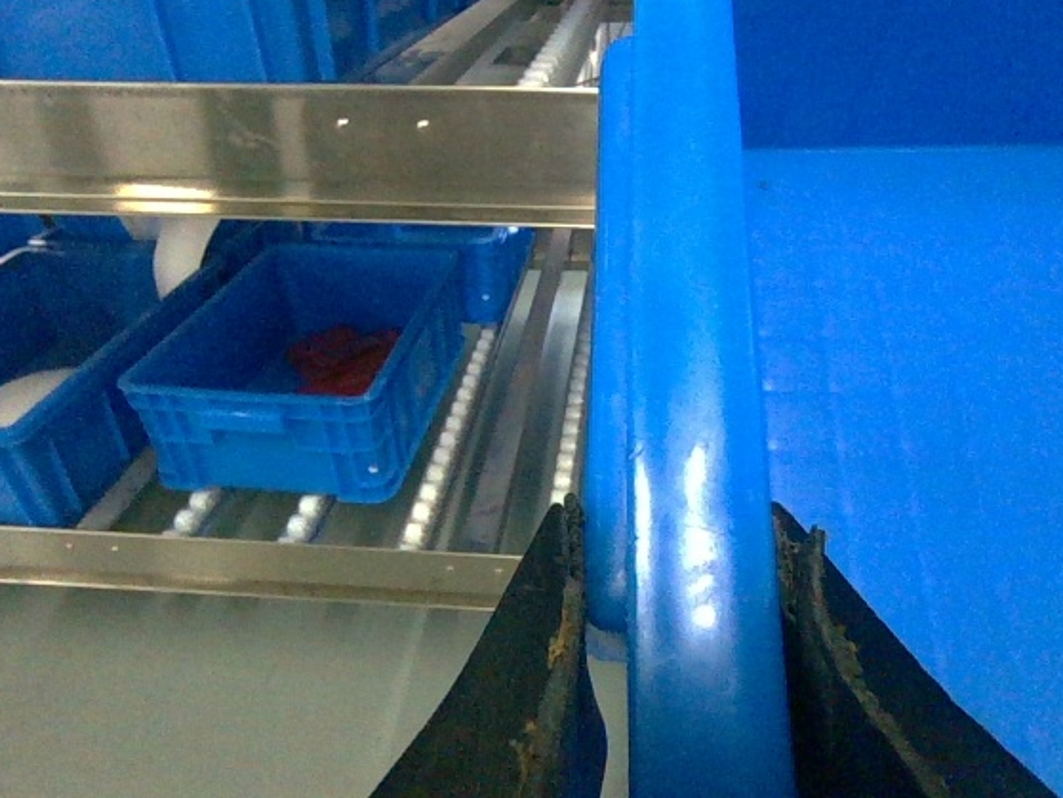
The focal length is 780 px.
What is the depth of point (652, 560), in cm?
7.8
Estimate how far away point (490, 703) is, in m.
0.067
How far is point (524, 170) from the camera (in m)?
0.560
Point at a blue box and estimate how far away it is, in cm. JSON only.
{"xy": [227, 418], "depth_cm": 89.6}
